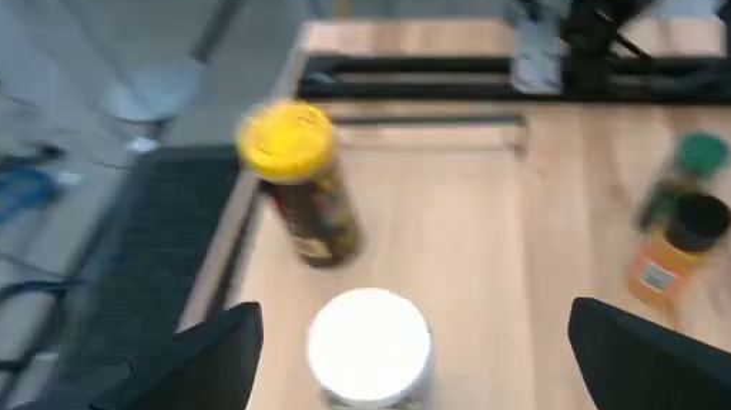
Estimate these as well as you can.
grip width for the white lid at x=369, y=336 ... 4.7 cm.
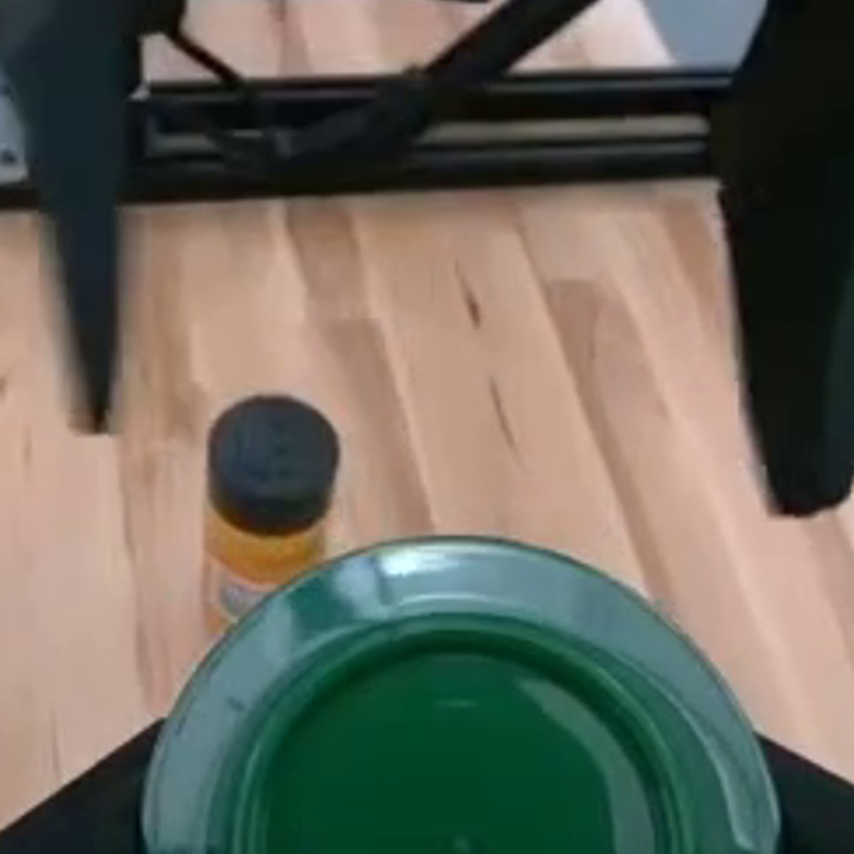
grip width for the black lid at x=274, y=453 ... 4.1 cm.
